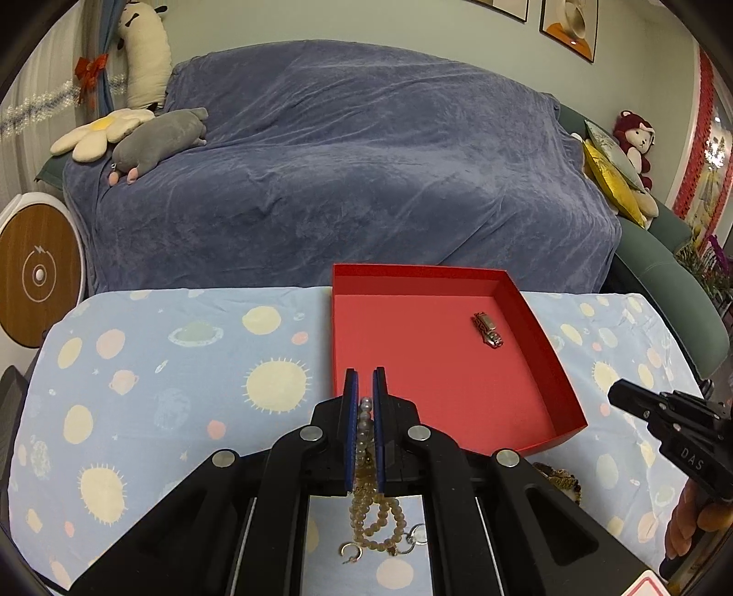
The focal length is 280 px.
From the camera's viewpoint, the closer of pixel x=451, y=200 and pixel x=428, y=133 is pixel x=451, y=200.
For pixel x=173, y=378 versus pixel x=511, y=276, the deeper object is pixel x=511, y=276.
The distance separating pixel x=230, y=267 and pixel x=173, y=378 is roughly 63 cm.
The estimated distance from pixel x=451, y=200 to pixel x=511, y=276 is 34 cm.
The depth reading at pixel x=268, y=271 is 82 cm.
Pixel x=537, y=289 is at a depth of 90 cm.
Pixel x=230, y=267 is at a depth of 80 cm.
